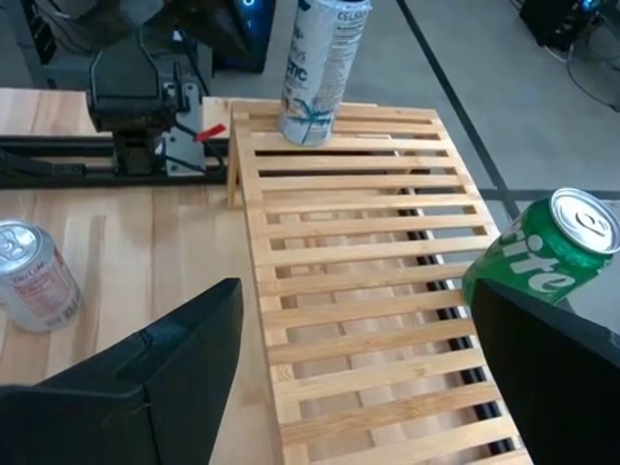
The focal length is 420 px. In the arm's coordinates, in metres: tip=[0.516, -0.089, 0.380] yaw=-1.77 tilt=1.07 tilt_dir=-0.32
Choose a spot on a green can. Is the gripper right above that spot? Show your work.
Green can: pixel (553, 258)
Going straight down, the gripper lands at: (277, 463)
Gap right in the picture ≈ 0.164 m
Gap up in the picture ≈ 0.109 m
Picture right, in the arm's axes = (cos(yaw), sin(yaw)) = (cos(-1.77), sin(-1.77)) = (-0.198, -0.980)
Picture up, in the arm's axes = (-sin(yaw), cos(yaw)) = (0.980, -0.198)
Move = gap right * picture right + gap up * picture up = 0.164 * (-0.198, -0.980) + 0.109 * (0.980, -0.198) = (0.074, -0.182) m
Target = tip + move = (0.516, -0.089) + (0.074, -0.182) = (0.590, -0.271) m
Distance to move = sqrt(0.074^2 + (-0.182)^2) = 0.196 m
Lined up (within 0.02 m)? 0.196 >= 0.02, so no
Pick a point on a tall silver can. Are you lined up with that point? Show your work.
Tall silver can: pixel (320, 58)
Going straight down, the gripper lands at: (277, 463)
Gap right in the picture ≈ 0.000 m
Gap up in the picture ≈ 0.279 m
Picture right, in the arm's axes = (cos(yaw), sin(yaw)) = (cos(-1.77), sin(-1.77)) = (-0.198, -0.980)
Picture up, in the arm's axes = (-sin(yaw), cos(yaw)) = (0.980, -0.198)
Move = gap right * picture right + gap up * picture up = 0.000 * (-0.198, -0.980) + 0.279 * (0.980, -0.198) = (0.273, -0.055) m
Target = tip + move = (0.516, -0.089) + (0.273, -0.055) = (0.789, -0.144) m
Distance to move = sqrt(0.273^2 + (-0.055)^2) = 0.278 m
Lined up (within 0.02 m)? 0.278 >= 0.02, so no
